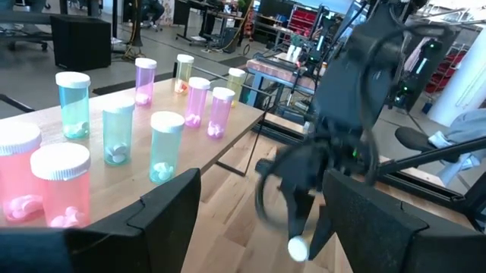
<question>To drag the bottle seen at x=73, y=82 toward the centre of the photo, which way should it be pulled, left or right?</question>
<answer>right</answer>
<question>If both were the same real size, which would look bigger in the photo: the bottle seen at x=73, y=82 or the white cap seen at x=61, y=159?</question>
<answer>the white cap</answer>
<question>Relative to the white cap seen at x=61, y=159, does the bottle seen at x=73, y=82 belong to the foreground or the background of the shot?</question>
<answer>the background</answer>
